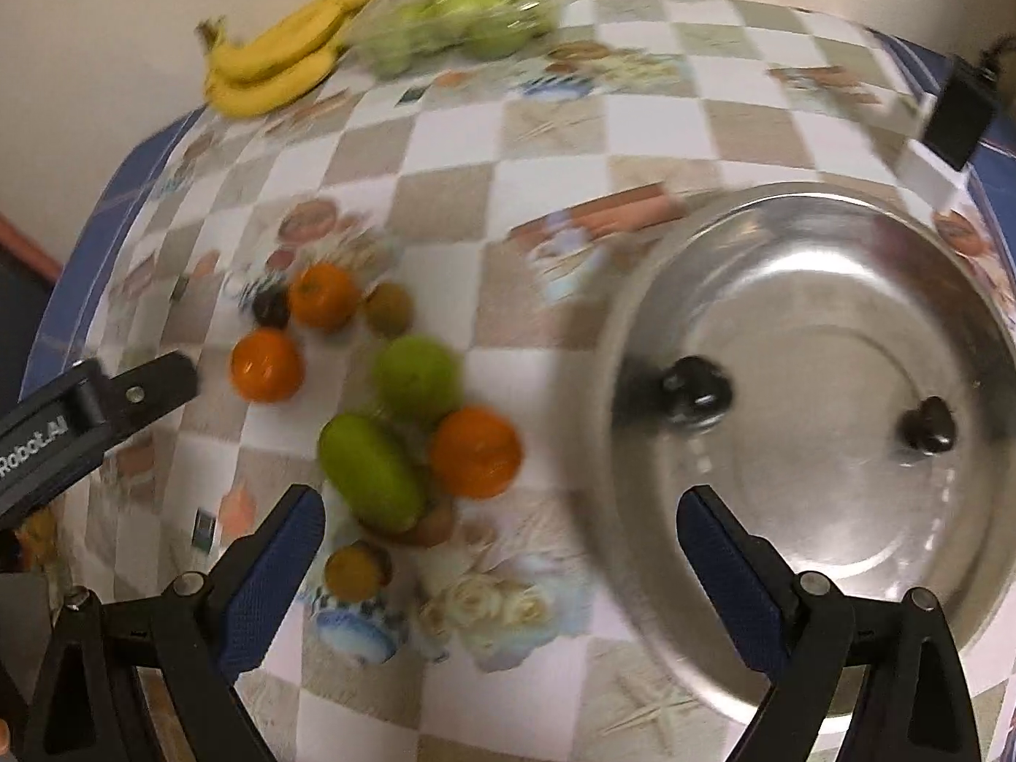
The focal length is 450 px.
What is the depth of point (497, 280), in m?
0.224
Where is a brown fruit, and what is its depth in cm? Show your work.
Position in the image: (388, 306)
Edge pixels: (364, 310), (413, 310)
Size in pixels = 413 − 364 = 49 px
Real size ≈ 2.5 cm
Depth = focal length × real size ÷ size in pixels = 450 × 2.5 ÷ 49 = 23.0 cm
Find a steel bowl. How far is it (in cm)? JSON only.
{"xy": [834, 313], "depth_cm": 17.2}
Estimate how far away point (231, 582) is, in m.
0.067
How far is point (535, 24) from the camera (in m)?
0.276
